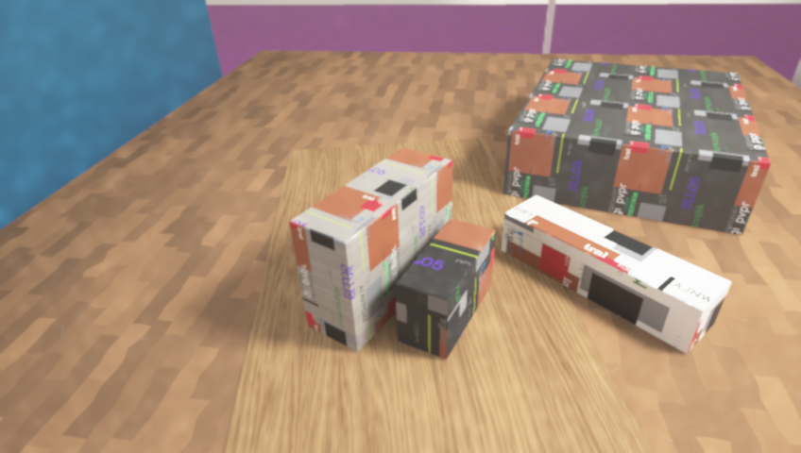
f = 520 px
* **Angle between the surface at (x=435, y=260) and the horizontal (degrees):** 0
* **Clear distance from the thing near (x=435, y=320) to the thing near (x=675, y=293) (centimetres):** 3.8
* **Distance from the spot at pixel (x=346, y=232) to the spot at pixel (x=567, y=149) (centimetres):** 24.1
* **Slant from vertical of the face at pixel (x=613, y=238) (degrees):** 90
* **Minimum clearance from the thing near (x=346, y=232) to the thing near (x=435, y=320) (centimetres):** 0.8
